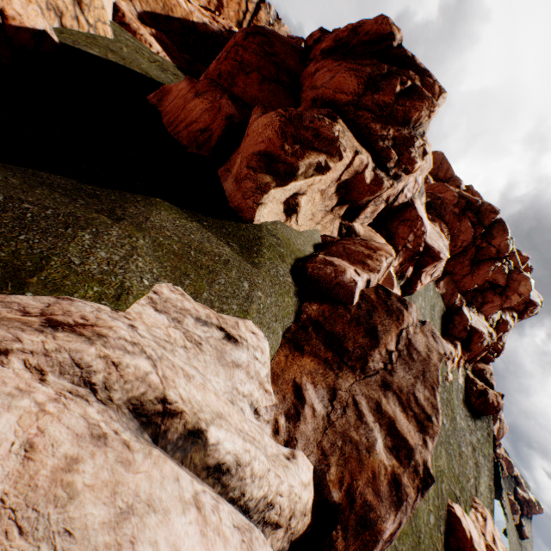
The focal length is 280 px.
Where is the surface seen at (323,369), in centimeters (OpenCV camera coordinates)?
(80, 159, 463)

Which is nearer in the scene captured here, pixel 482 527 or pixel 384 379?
pixel 384 379

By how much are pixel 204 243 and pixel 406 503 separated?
4.84m

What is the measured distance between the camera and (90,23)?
1745 cm

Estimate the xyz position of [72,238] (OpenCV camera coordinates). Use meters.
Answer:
(-2.44, -0.44, 3.32)

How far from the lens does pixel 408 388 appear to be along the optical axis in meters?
5.12

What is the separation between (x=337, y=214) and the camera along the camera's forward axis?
9.60m

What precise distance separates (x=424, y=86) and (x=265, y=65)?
20.0 feet

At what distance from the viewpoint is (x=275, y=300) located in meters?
4.79

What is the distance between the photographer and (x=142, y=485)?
1.56 m

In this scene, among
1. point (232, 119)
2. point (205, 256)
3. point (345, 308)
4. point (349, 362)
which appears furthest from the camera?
point (232, 119)

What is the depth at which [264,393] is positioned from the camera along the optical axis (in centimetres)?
378

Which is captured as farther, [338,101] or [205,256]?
[338,101]

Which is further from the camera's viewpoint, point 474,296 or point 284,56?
point 474,296

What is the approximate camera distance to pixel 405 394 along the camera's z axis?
16.5ft

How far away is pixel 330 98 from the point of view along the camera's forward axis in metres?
8.41

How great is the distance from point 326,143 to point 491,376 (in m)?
59.9

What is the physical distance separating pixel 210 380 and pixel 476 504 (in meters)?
50.9

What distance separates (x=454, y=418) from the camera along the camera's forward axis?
126 ft

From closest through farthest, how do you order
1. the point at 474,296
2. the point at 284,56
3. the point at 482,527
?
the point at 284,56 → the point at 482,527 → the point at 474,296

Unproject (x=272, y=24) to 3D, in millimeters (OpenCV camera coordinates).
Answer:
(-600, -49959, 54844)

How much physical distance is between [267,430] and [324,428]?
3.12 feet

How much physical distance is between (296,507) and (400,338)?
379cm
